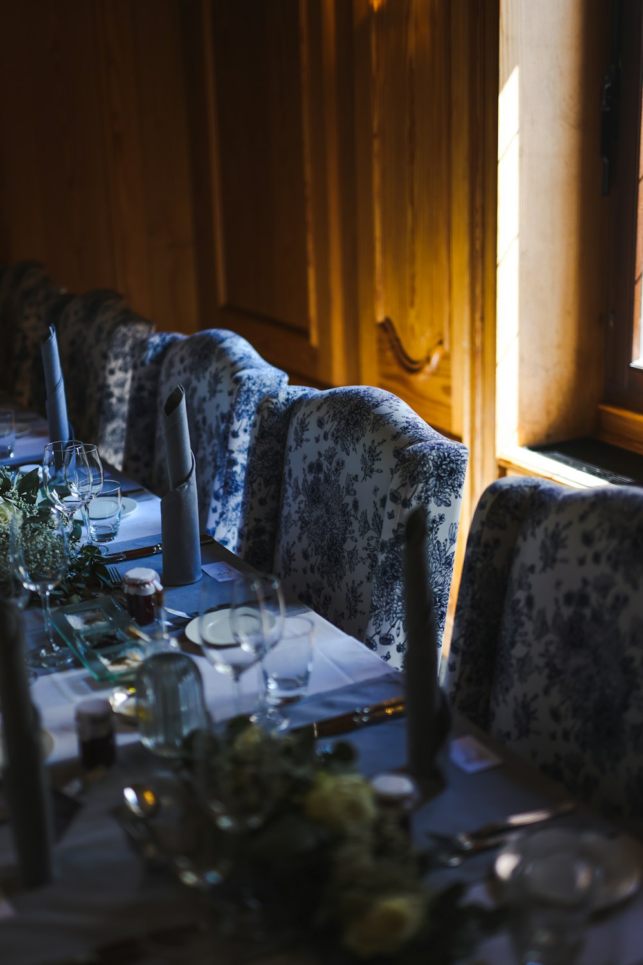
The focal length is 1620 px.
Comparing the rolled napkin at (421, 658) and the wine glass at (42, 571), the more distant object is the wine glass.
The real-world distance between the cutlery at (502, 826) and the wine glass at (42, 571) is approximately 2.4 ft.
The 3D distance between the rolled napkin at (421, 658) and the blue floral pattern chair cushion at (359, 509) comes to 2.5 ft.
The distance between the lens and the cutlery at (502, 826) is 5.8 ft.
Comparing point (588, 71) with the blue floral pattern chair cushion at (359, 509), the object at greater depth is point (588, 71).
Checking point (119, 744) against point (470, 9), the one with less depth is point (119, 744).
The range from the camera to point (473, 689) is 7.2 ft.
